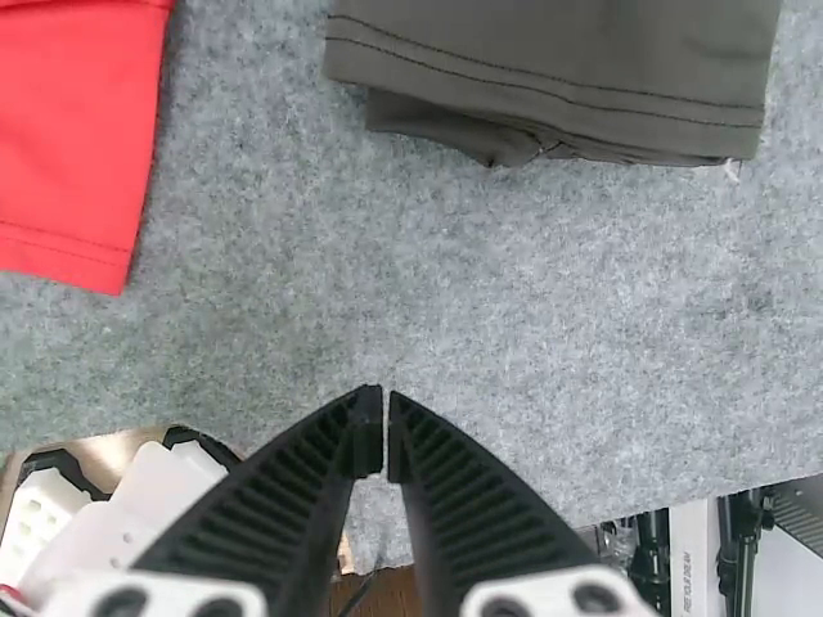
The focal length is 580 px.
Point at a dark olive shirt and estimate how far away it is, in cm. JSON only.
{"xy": [553, 66], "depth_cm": 20.4}
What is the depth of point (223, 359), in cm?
23.6
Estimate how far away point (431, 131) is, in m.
0.210
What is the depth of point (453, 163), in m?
0.231
